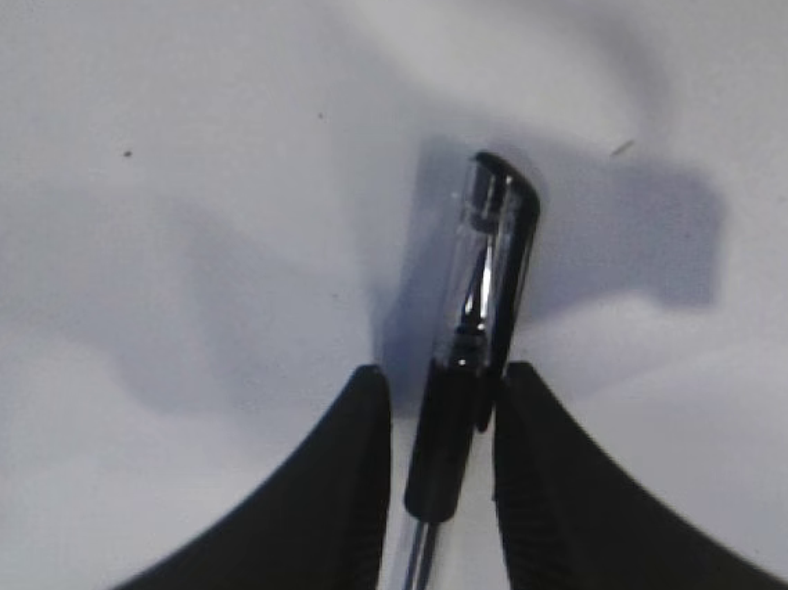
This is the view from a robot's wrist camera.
Which way should you move, and how far in each direction, so you point directly at the pen?
(1) 1 centimetre to the right, then 3 centimetres up
(2) 1 centimetre to the right, then 3 centimetres down
1
the depth at the pen?
(1) 15 centimetres
(2) 11 centimetres
2
